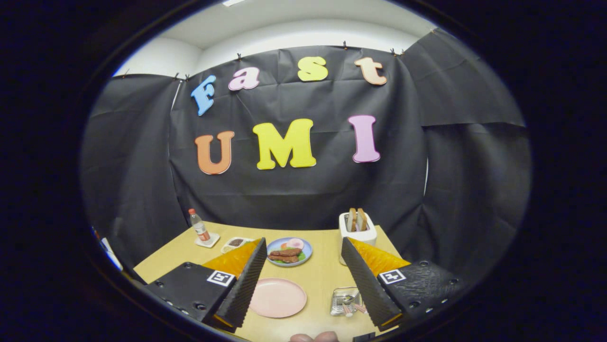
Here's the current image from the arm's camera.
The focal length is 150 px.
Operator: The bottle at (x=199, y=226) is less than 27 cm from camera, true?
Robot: No.
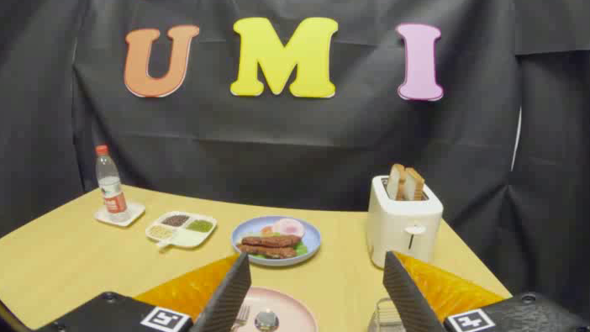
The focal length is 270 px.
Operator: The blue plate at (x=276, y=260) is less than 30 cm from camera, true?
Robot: No.
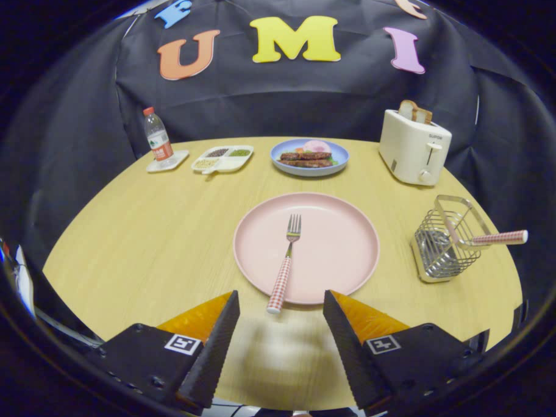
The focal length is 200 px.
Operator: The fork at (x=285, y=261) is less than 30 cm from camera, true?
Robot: Yes.
